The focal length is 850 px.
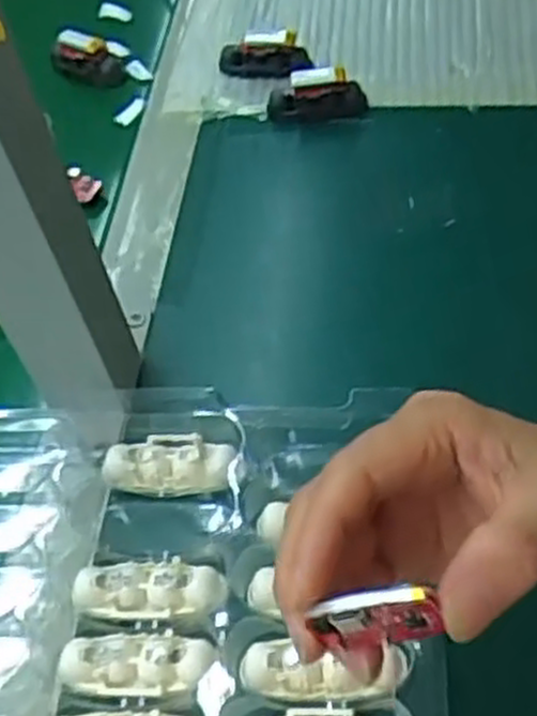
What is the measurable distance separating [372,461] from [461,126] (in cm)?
37.3

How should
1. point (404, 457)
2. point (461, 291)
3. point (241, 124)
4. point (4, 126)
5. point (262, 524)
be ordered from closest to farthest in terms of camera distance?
point (404, 457), point (4, 126), point (262, 524), point (461, 291), point (241, 124)

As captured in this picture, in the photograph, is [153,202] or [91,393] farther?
[153,202]

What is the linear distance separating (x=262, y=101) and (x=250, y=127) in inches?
1.02

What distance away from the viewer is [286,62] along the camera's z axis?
60.3cm

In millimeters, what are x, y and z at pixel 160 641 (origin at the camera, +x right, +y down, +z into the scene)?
(-43, 114, 341)

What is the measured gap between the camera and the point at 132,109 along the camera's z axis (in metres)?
0.623

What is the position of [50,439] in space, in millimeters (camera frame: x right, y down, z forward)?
(-106, 40, 430)

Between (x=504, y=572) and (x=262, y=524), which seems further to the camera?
(x=262, y=524)

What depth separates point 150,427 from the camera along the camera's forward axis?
0.408m

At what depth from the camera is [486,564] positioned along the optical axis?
0.693 ft

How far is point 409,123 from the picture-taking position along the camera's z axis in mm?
563

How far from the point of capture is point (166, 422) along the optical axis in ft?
1.336

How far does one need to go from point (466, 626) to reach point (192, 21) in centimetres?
65.8

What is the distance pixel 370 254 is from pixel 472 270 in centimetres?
6.7

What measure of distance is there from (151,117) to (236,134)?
0.200ft

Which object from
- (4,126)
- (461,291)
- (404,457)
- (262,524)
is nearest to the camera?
(404,457)

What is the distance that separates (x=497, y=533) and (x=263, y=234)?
0.337 m

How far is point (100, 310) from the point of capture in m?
0.406

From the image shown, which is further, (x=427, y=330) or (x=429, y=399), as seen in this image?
(x=427, y=330)

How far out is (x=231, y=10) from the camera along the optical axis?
72.7 centimetres

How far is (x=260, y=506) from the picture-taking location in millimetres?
387

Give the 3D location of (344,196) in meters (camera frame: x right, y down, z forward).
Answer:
(0.048, -0.100, 0.536)
